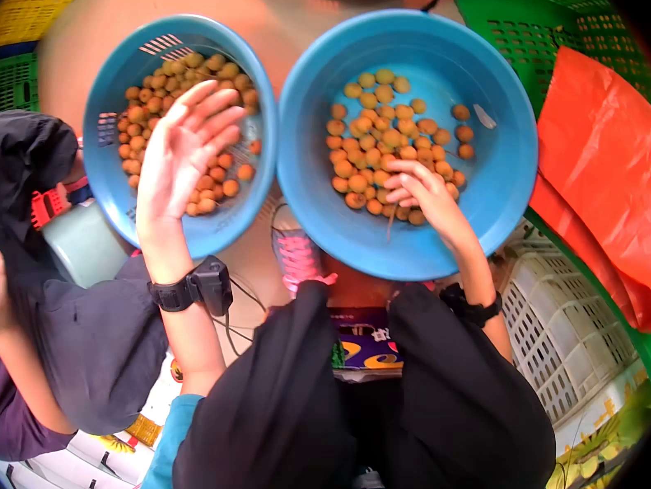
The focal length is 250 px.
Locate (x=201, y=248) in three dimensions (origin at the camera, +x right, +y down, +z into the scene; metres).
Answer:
(-0.188, 0.007, 0.353)

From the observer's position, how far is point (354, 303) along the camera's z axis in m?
0.529

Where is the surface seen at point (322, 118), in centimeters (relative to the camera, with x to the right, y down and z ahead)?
(-0.1, -18.2, 33.7)

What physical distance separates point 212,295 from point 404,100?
377mm

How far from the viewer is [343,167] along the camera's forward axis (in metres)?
0.360

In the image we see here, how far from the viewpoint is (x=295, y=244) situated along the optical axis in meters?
0.419

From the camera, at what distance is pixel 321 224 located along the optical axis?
33.0cm

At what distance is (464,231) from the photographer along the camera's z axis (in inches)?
10.13

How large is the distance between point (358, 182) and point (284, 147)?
0.137m

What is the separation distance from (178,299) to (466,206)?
1.413 ft

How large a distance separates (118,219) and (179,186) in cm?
26.4

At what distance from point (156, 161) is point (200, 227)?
23.3cm

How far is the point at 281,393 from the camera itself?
153 mm

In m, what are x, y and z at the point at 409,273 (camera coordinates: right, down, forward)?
(0.120, 0.041, 0.347)

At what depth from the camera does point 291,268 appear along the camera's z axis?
1.394 ft

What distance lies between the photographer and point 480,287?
264 mm

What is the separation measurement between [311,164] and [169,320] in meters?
0.273

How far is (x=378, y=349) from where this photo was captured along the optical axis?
0.437m
